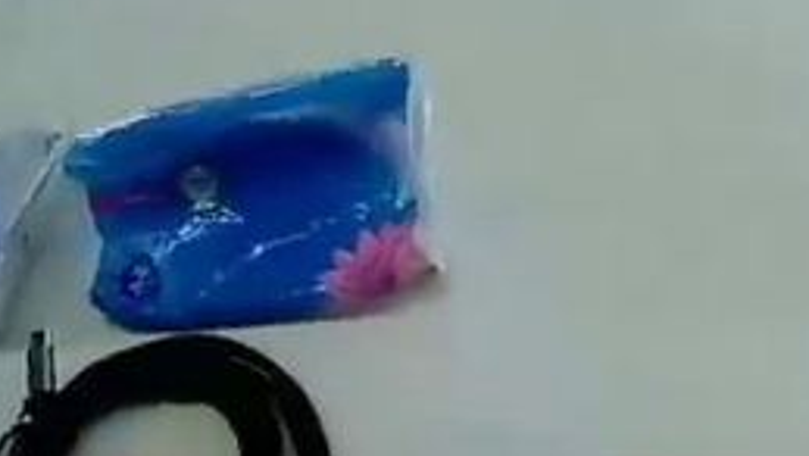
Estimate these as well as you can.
> Keeping the camera still, which direction would the blue tissue pack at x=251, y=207 have to move to be centred left-to-right in the image? Answer left or right.
right
> Compared with 40 mm, is the blue tissue pack wider?
yes
